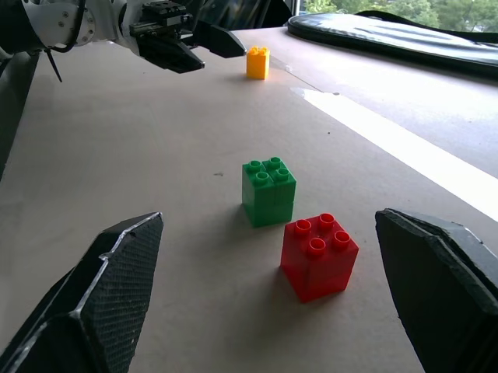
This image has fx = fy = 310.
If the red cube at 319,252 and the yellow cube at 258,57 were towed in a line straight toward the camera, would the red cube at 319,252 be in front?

yes

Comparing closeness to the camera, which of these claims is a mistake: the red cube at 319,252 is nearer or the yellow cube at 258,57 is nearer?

the yellow cube is nearer

